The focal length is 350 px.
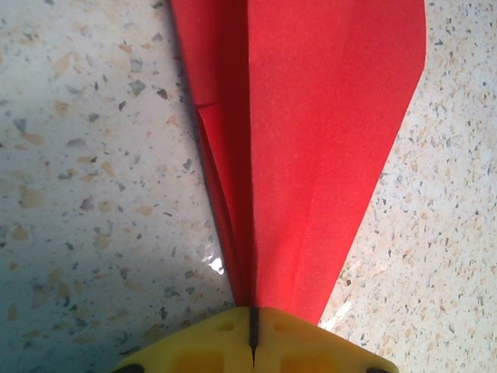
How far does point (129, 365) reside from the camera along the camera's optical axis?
6.2 cm

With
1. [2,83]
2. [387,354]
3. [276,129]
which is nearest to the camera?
[2,83]

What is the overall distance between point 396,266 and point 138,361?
0.322ft

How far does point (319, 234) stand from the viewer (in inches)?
4.03

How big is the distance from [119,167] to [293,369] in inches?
2.15

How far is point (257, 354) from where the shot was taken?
0.216 ft

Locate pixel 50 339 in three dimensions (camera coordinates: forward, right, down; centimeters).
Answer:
(6.9, -4.0, 3.0)

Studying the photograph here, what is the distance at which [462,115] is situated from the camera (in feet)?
0.480

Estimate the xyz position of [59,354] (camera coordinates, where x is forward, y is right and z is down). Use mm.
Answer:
(70, -38, 34)

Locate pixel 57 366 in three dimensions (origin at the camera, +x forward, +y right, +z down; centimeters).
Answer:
(7.0, -3.9, 3.7)

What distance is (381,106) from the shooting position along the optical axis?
113 mm

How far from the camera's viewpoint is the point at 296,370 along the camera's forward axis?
0.069 m

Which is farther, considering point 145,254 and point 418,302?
point 418,302

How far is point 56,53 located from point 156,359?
0.200ft

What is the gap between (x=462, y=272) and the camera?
15.3 cm

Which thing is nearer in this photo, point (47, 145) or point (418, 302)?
point (47, 145)

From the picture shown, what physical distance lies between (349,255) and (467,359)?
0.333 feet

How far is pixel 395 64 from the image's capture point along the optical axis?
116 mm

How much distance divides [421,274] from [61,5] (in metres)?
0.142

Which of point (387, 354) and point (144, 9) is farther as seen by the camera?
point (387, 354)

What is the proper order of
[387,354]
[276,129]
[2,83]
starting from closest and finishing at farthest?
[2,83] → [276,129] → [387,354]

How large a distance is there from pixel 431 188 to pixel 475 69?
5.8 cm

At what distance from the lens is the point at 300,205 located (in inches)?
3.71
